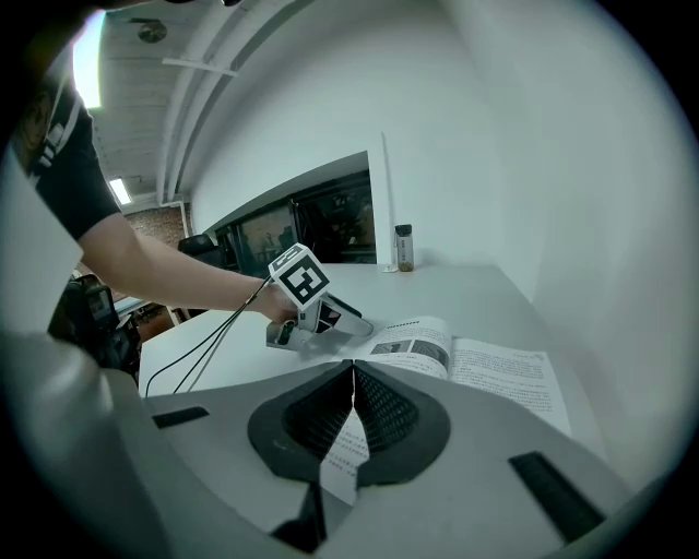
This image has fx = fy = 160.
[INFO] farther of point <364, 275> and point <258, 250>: point <258, 250>
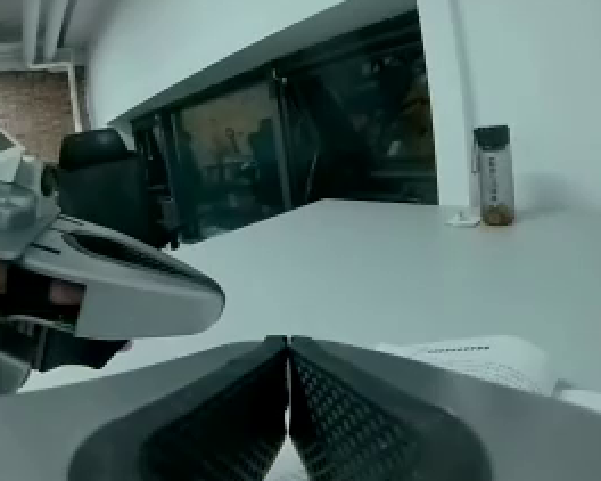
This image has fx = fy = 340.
[INFO] farther of point <593, 333> and point <540, 199>: point <540, 199>
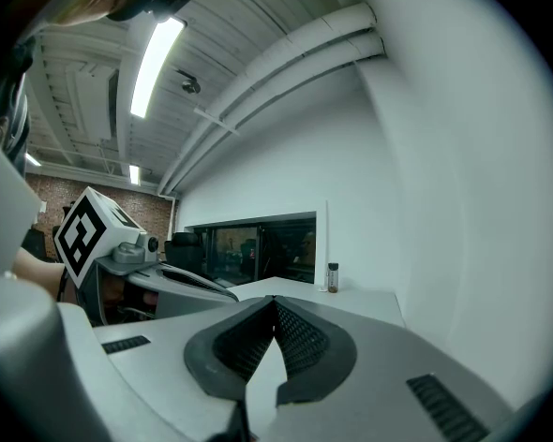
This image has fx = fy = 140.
[INFO] farther of point <260, 153> and point <250, 110>: point <260, 153>
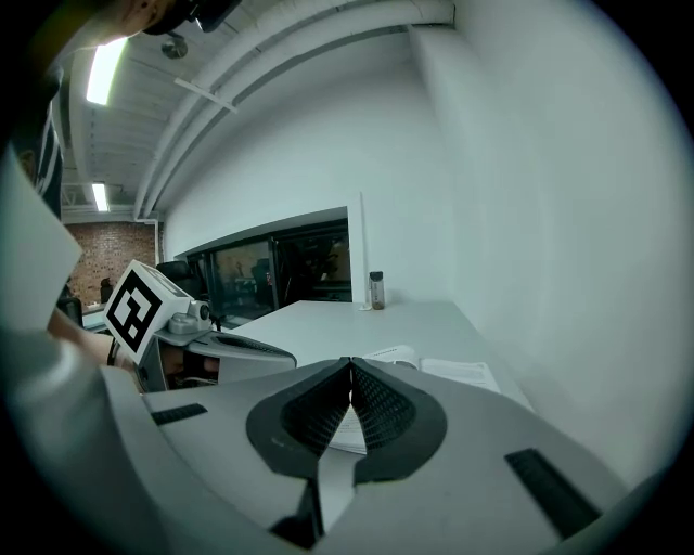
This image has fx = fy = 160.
[INFO] farther of point <459, 271> and point <249, 293>: point <249, 293>
